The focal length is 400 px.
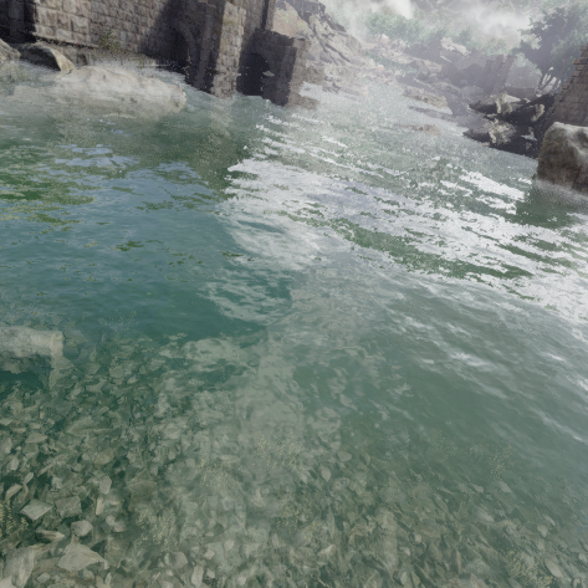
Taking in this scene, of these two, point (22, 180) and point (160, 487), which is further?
point (22, 180)

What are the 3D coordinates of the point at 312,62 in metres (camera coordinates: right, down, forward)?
(2.67, -34.21, 57.22)

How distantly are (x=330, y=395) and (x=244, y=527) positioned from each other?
1.92 metres

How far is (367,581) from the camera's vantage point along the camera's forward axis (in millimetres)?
3243

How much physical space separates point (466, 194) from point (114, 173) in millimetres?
10096

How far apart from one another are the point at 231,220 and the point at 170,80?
12.7 metres

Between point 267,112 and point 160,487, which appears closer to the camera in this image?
point 160,487

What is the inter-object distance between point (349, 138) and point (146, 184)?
51.0ft

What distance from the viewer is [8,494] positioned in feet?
9.51

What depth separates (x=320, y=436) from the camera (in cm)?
429

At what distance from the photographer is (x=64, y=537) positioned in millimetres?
2848

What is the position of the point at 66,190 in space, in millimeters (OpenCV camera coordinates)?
(-4203, -1909, 6960)

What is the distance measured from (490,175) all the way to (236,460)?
21026 mm

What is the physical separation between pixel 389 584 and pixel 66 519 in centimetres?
251

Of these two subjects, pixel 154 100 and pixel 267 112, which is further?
pixel 267 112

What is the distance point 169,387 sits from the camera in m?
4.27

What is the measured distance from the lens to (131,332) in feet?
15.5

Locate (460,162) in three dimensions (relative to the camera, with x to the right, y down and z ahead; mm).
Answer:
(9355, -7510, 22850)

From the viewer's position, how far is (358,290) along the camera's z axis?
7467 mm

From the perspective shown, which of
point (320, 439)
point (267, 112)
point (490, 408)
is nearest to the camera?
point (320, 439)

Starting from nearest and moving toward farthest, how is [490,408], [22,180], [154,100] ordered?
[490,408], [22,180], [154,100]

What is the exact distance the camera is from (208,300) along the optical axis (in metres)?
5.69

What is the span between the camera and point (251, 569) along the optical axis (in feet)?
10.1
